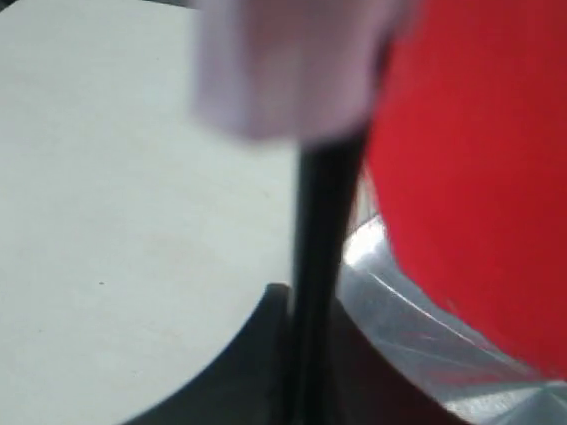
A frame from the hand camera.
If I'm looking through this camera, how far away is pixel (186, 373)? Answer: 11.5 in
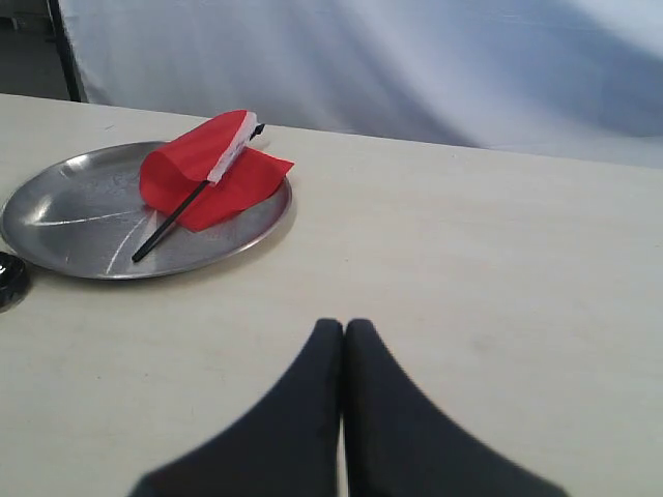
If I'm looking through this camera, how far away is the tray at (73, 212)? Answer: 19.0 in
